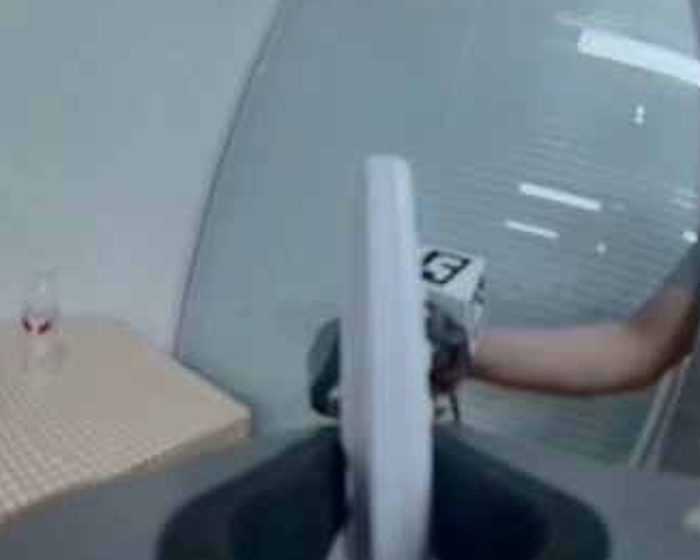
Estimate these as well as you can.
[request] How far off is pixel 232,267 from whoever took this picture?
[reply] 75.1 centimetres
[request] How far off is pixel 628,91 from whoever took this picture?
[reply] 45.2 centimetres
[request] How far off is the remote @ 387,406 from whoever took this picture?
[reply] 8.4 centimetres
